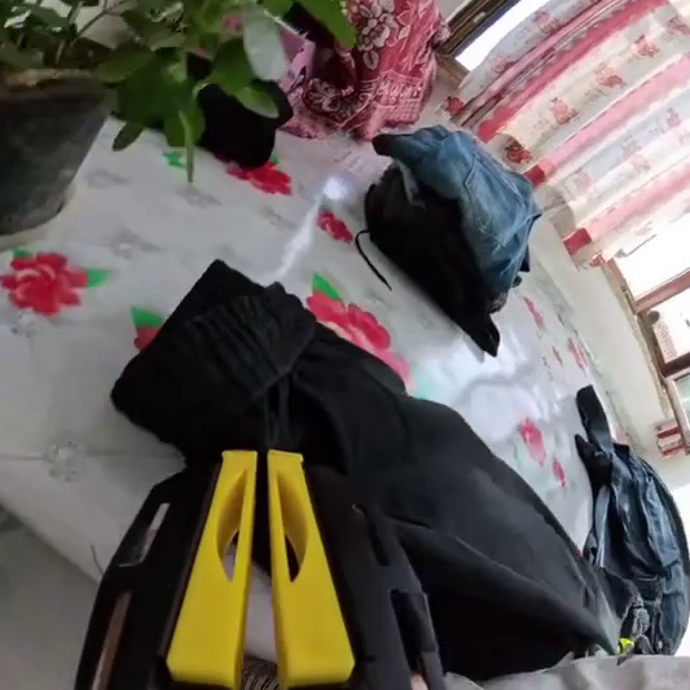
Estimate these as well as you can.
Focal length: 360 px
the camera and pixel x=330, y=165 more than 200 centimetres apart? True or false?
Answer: false
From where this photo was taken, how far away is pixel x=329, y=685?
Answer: 4.6 centimetres
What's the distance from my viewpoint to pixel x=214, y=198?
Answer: 48.9 centimetres
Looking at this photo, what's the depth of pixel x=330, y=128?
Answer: 97.7 centimetres
